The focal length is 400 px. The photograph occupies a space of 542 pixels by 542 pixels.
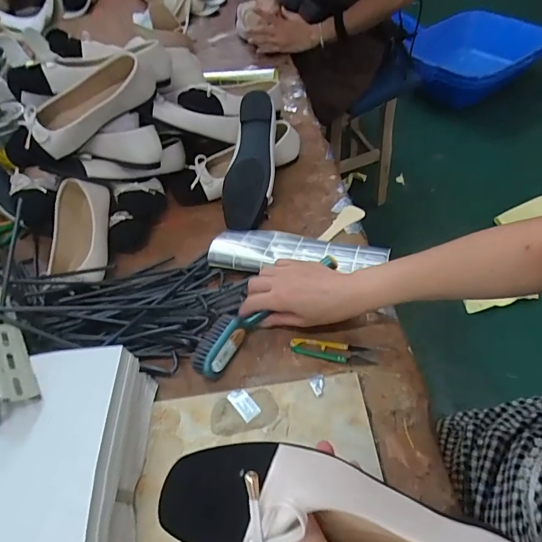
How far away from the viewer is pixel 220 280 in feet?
1.883

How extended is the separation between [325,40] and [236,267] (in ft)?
2.255

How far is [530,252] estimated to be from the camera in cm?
38.0

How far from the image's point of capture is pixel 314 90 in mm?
1072

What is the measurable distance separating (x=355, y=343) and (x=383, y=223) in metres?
1.507

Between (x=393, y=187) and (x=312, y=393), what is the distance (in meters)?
1.465

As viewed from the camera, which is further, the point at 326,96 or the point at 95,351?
the point at 326,96

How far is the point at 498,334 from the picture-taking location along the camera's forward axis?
3.917 ft

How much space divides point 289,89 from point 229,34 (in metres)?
0.376

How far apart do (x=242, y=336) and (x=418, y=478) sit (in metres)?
0.237

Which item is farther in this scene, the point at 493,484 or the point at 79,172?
the point at 79,172

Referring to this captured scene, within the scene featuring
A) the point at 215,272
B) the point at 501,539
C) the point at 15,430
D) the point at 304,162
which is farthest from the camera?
the point at 304,162

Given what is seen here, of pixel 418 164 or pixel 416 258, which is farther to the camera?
pixel 418 164

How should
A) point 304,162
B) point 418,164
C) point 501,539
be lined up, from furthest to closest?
point 418,164 → point 304,162 → point 501,539

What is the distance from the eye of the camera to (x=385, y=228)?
191.0 centimetres

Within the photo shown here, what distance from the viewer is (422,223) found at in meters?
1.920

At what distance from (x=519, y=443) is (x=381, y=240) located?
1609mm

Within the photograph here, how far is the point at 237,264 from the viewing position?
22.35 inches

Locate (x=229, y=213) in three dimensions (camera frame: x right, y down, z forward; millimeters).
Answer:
(-67, -92, 634)

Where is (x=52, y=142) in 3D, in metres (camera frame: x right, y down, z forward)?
(-0.318, -0.186, 0.575)

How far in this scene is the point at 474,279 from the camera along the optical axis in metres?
0.411

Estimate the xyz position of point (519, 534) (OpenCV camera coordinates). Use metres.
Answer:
(0.216, 0.229, 0.343)

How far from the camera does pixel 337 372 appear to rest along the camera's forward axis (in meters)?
0.457
